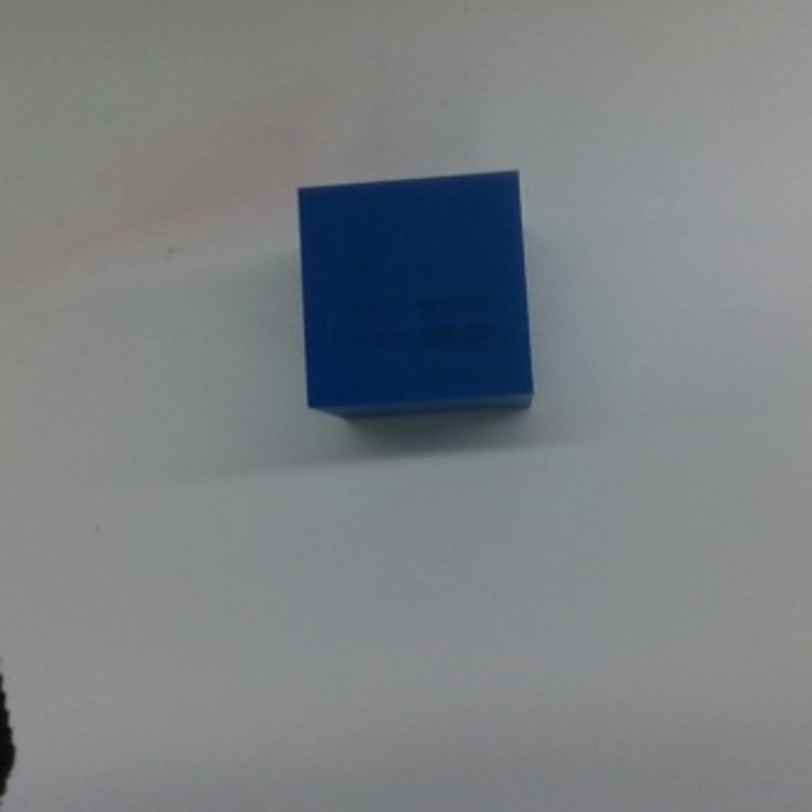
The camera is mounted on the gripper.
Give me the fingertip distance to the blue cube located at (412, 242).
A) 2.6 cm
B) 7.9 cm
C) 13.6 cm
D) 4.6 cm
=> C
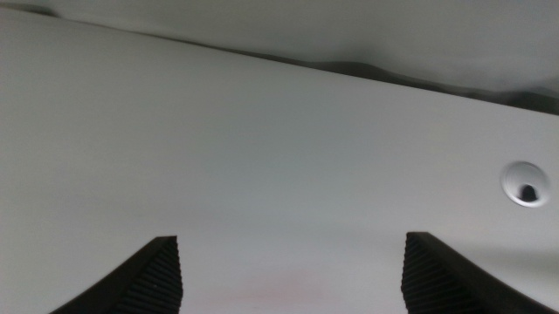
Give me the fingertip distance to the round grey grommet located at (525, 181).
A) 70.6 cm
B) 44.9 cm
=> B
